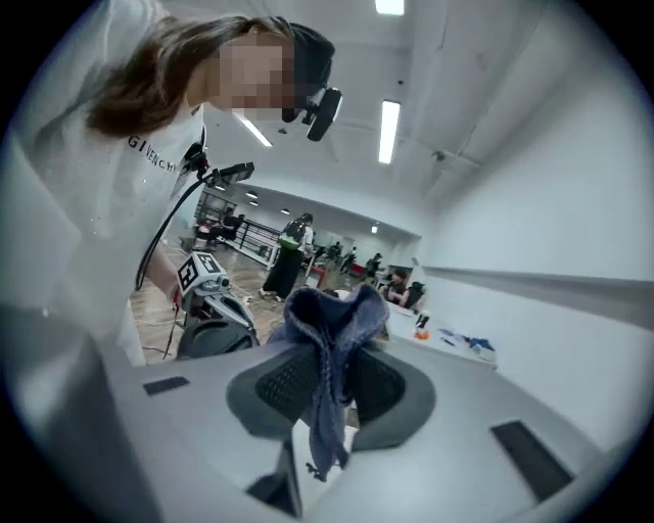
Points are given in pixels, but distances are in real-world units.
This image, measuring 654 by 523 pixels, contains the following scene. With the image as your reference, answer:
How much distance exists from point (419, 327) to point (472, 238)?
4.966 ft

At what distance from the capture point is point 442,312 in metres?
1.935

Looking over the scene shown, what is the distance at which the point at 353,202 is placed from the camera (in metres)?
3.885

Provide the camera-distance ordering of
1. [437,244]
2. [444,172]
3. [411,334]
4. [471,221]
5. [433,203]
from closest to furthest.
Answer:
[411,334] < [471,221] < [444,172] < [437,244] < [433,203]

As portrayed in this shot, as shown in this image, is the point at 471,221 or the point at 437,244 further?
the point at 437,244

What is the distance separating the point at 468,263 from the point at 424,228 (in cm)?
210.7

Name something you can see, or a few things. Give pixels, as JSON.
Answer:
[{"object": "cloth", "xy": [329, 343]}]

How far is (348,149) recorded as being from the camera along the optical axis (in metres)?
3.209

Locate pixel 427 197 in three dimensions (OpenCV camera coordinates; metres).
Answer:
(2.501, -1.600, 3.441)

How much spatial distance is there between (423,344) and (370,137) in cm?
344.8

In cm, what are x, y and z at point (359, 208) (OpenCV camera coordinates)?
(73.6, -131.6, 385.1)

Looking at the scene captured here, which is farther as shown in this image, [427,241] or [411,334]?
[427,241]

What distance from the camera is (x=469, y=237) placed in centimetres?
170.7

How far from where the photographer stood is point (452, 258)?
2070mm

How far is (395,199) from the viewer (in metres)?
3.627

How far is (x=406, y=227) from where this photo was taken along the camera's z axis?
3574mm

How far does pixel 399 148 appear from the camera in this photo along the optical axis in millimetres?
2419

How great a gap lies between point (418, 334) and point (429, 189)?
11.245 feet
